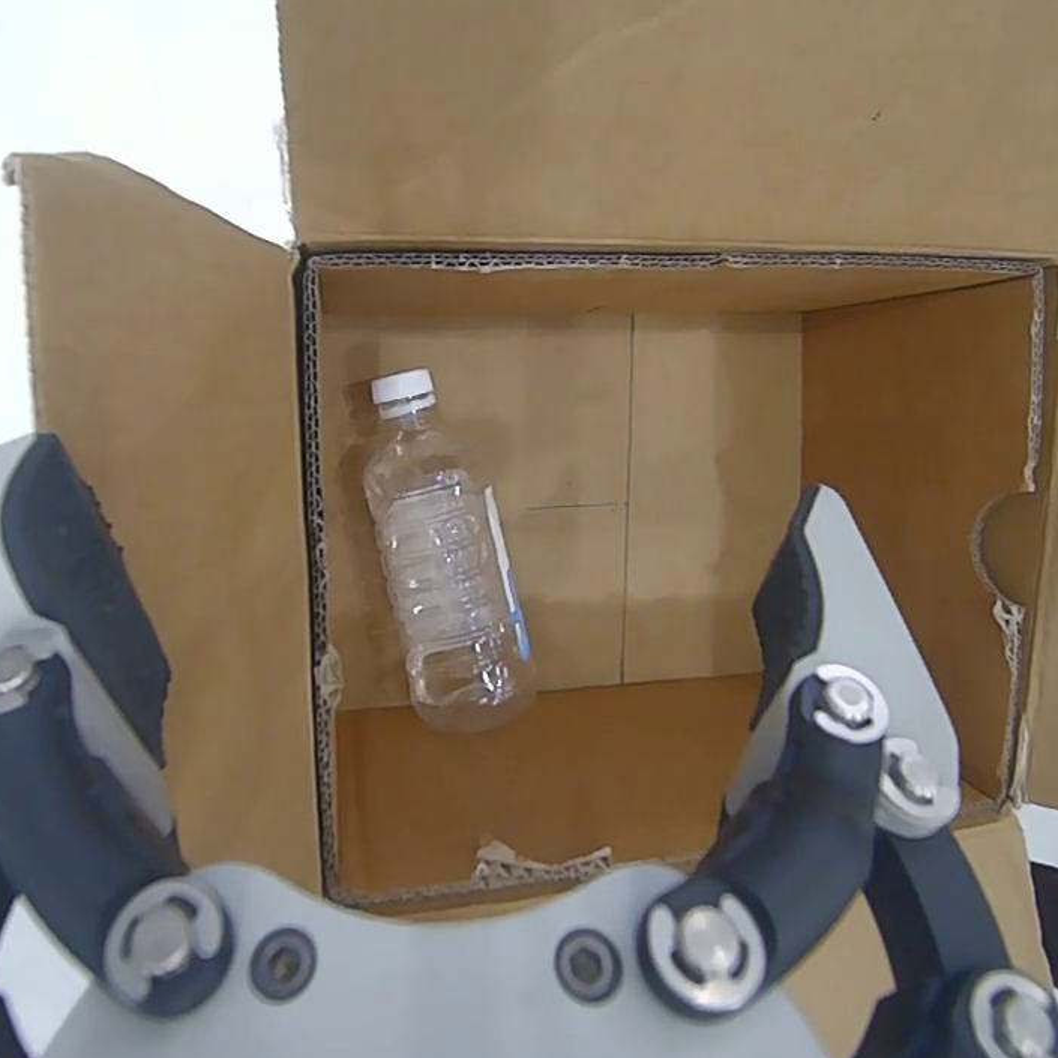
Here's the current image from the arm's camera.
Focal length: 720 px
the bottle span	18.9 cm
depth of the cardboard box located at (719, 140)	21.1 cm
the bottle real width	6.4 cm
